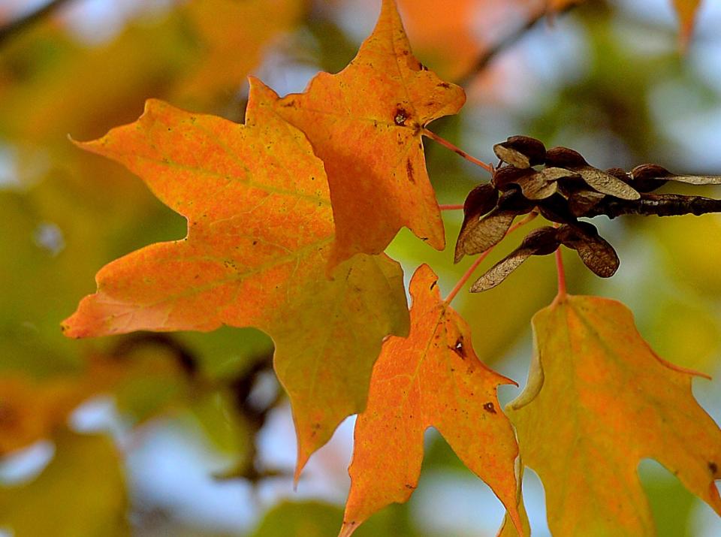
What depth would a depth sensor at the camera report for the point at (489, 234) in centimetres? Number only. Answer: 30
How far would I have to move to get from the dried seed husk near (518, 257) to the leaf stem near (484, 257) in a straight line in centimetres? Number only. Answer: 4
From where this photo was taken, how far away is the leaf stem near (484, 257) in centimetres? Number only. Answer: 34
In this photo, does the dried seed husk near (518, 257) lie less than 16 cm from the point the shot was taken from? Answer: no
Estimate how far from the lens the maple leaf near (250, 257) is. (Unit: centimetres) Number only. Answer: 33
